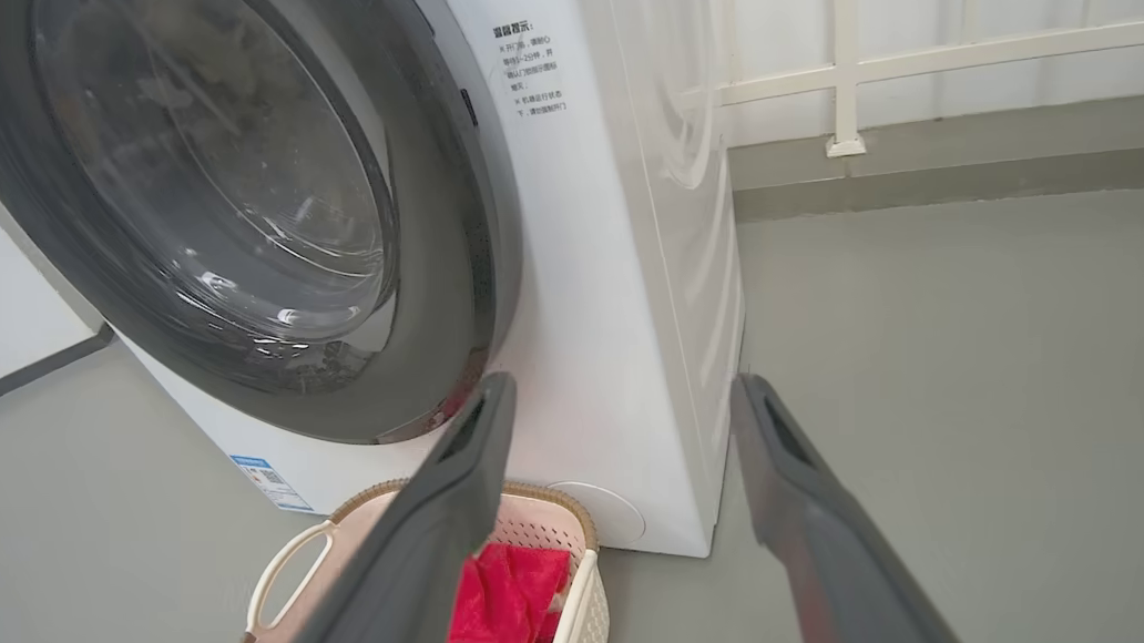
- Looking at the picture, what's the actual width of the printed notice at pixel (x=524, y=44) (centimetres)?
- 3.1 cm
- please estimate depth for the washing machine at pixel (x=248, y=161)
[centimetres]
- 43.2 cm
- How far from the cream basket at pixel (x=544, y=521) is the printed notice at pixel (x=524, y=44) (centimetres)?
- 39.9 cm
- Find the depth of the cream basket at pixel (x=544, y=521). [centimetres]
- 49.7 cm
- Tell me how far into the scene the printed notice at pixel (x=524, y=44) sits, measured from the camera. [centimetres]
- 28.3 cm
